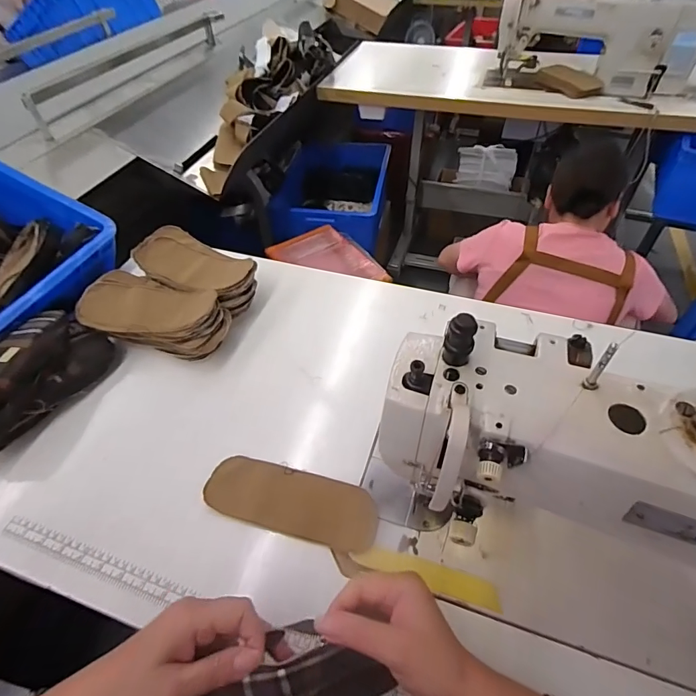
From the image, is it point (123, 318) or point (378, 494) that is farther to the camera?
point (123, 318)

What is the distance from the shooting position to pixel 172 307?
598 millimetres

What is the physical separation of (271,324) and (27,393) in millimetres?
310

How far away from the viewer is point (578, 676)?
370 millimetres

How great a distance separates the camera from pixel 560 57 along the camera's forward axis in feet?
4.037

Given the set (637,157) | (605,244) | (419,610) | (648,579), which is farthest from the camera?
(637,157)

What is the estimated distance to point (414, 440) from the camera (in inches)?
11.89

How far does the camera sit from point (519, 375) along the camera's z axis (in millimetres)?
291

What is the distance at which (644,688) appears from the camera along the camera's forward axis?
1.173 ft

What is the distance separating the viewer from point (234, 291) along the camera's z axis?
0.612 meters

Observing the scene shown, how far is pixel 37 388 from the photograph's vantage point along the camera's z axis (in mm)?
510

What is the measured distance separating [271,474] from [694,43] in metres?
1.439

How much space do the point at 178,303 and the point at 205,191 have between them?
1.942ft

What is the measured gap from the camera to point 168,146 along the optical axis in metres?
1.164

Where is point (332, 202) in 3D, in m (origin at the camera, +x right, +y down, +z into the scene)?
(-0.060, -0.549, 1.597)

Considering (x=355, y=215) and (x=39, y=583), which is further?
(x=355, y=215)

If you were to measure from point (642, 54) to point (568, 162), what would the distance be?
0.447 m

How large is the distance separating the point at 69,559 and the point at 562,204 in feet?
3.604

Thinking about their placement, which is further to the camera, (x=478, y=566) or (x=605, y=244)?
(x=605, y=244)

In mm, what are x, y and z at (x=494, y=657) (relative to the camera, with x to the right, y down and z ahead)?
(132, 280, 381)

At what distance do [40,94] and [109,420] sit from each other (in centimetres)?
81.9

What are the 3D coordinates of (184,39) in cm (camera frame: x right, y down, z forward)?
(-49.9, -94.4, 129.1)

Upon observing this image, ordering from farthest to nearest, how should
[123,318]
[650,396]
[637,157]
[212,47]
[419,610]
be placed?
[212,47] → [637,157] → [123,318] → [419,610] → [650,396]
